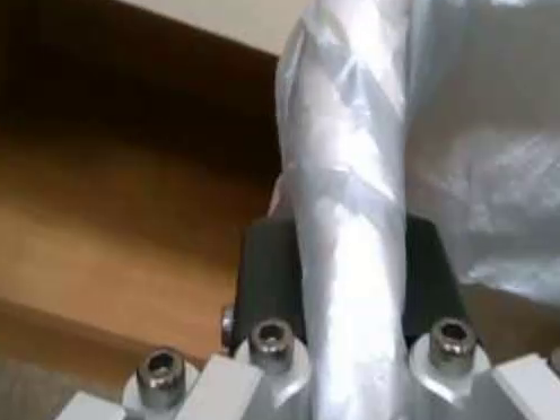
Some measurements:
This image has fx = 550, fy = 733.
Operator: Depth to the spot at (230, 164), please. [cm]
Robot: 59.4 cm.
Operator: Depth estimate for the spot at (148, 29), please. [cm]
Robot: About 62.2 cm.
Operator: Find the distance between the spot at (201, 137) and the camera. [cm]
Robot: Around 60.7 cm.
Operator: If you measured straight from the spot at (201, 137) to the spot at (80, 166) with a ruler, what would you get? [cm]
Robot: Close to 13.5 cm.
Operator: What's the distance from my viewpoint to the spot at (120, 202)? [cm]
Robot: Somewhere near 51.5 cm.
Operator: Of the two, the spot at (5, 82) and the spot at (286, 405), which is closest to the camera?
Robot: The spot at (286, 405) sits closer.
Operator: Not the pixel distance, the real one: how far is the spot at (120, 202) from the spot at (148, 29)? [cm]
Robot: approx 18.4 cm
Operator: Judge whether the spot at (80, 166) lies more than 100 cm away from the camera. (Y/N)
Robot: N.
